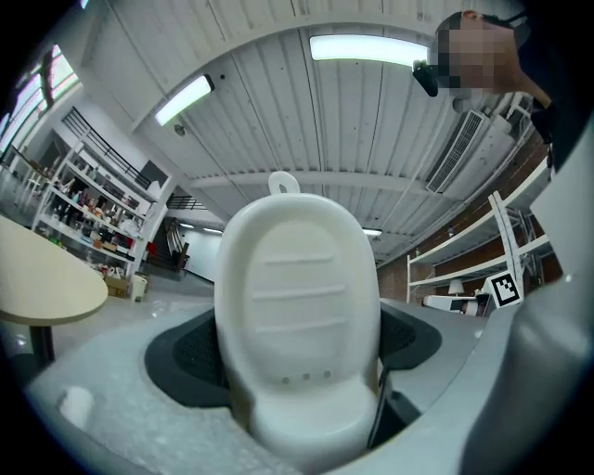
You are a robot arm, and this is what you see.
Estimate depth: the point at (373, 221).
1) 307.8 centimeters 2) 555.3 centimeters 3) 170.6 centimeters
1
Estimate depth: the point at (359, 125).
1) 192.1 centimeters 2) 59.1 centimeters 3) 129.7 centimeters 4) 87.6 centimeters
3
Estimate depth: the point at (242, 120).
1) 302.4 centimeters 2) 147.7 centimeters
2
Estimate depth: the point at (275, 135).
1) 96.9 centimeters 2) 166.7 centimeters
2
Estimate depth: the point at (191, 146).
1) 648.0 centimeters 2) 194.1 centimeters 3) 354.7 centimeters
2
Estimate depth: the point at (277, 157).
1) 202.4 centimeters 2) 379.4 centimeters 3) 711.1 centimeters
1
